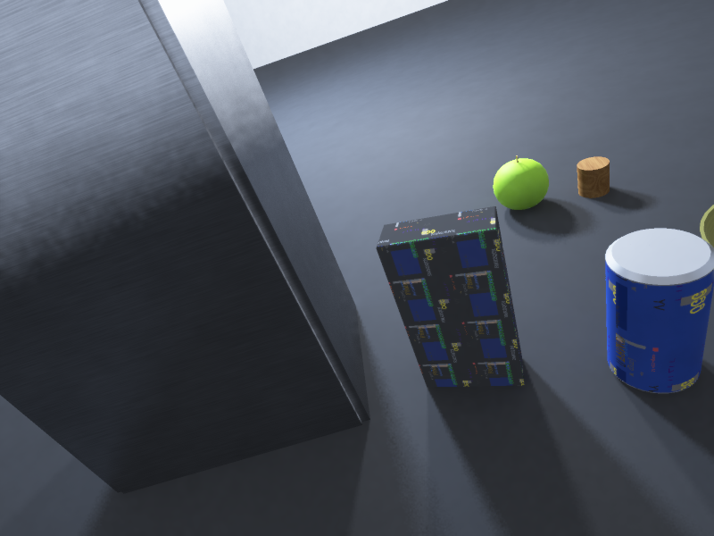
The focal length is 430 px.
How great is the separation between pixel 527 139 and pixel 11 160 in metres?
0.79

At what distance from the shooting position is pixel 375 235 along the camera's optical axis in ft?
2.34

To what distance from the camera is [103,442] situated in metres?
0.40

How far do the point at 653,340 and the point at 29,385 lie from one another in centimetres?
49.5

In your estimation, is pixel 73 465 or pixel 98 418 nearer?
pixel 98 418

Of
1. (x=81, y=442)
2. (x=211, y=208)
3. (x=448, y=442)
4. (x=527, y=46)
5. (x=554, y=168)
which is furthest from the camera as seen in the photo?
(x=527, y=46)

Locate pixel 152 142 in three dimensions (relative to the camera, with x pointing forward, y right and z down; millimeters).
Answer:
(262, -125, -76)

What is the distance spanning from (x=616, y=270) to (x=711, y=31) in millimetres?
1022

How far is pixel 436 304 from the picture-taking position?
360 mm

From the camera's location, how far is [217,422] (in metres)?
0.40

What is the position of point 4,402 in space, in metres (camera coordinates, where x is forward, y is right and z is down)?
(0.673, -0.552, 0.210)

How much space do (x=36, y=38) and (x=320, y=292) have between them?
255mm

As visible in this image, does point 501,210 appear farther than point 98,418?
Yes

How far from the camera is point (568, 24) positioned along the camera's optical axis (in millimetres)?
1422

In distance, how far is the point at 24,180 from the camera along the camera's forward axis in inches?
10.56

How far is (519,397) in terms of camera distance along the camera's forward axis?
38.9 cm

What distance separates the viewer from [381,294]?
57.8 centimetres
